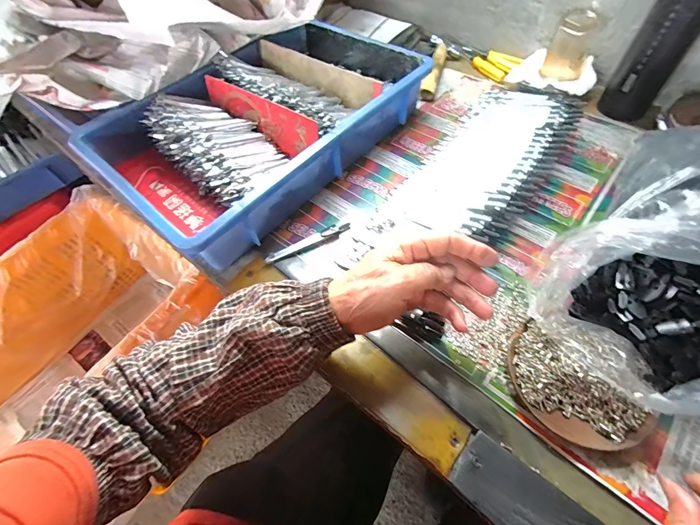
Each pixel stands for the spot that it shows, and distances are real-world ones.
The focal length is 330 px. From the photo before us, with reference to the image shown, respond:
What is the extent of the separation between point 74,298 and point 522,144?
87.0cm

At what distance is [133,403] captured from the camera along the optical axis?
254 mm

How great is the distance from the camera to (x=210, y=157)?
16.19 inches

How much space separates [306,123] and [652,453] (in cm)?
47.3

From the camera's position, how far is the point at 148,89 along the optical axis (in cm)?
46.0

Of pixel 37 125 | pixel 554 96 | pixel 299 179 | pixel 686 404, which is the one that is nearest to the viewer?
pixel 686 404

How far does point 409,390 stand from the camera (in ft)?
1.00

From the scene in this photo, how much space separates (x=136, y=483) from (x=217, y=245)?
0.20 meters

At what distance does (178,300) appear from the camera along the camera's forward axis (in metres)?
0.52

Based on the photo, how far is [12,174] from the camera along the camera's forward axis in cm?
66.4

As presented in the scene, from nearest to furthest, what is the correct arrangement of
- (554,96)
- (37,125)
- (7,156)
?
(554,96)
(37,125)
(7,156)

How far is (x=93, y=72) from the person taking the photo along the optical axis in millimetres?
442

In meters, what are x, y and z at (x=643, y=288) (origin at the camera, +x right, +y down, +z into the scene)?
(0.271, 0.024, 0.302)

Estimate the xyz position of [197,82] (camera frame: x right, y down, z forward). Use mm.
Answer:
(-236, -279, 506)

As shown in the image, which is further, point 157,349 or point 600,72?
point 600,72

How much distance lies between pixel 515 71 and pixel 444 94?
0.12 meters

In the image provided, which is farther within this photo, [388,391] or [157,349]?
[388,391]

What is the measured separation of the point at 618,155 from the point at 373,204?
34.6cm

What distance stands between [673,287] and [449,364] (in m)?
0.21

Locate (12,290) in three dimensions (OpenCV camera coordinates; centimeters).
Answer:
(-63.1, 5.2, 60.9)

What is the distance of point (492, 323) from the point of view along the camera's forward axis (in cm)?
33.3

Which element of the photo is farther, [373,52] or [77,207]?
[77,207]

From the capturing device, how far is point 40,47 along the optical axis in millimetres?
394
